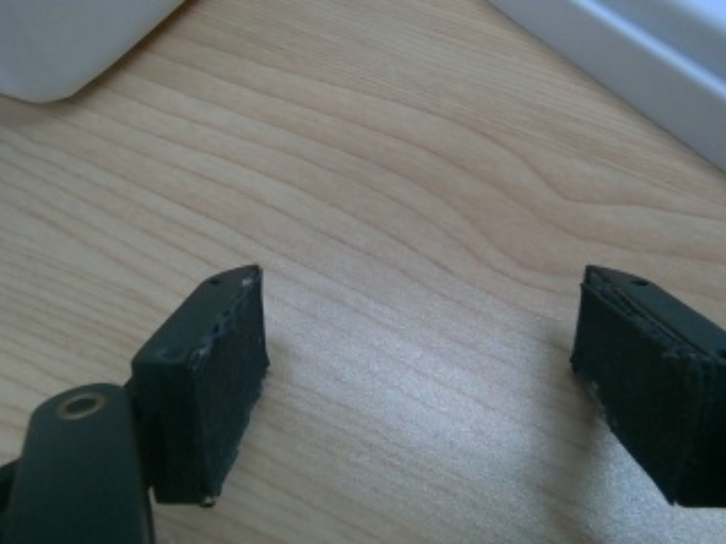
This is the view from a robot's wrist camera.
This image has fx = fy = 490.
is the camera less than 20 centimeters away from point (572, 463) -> yes
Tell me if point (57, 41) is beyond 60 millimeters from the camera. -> yes
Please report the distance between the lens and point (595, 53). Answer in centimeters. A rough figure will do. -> around 14 centimeters
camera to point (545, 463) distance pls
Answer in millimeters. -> around 97 millimeters
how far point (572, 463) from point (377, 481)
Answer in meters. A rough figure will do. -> around 0.04 meters
